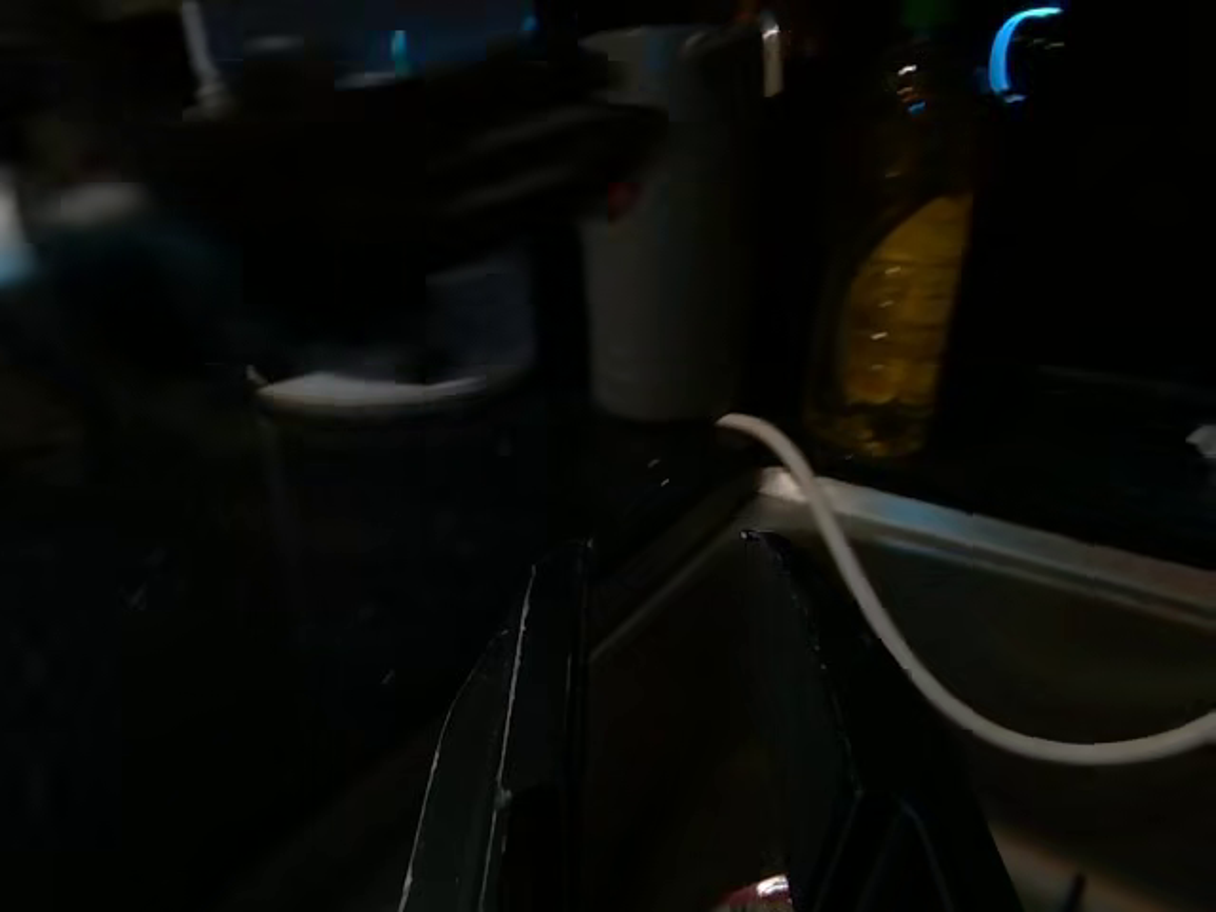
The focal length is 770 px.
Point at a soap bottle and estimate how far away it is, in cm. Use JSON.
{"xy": [897, 198], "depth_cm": 42.5}
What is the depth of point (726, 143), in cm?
43.1
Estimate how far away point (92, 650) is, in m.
0.28
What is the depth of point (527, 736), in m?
0.07
